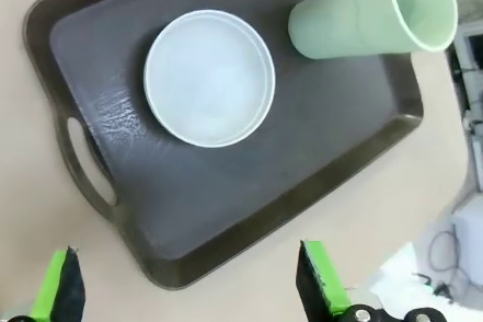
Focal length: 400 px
Which is closer to where the photo was taken from, the dark brown tray or the tall pale green cup? Answer in JSON.
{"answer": "tall pale green cup"}

Checking: how far is the whitish-blue bowl at (209, 77) from the tall pale green cup at (369, 4) in centimeters? Answer in JSON.
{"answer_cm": 15.5}

check: width of the whitish-blue bowl < 20 cm? Answer in JSON.
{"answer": true}

From the camera, how far is the whitish-blue bowl in centimeters? Answer in JSON.
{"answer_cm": 36.0}

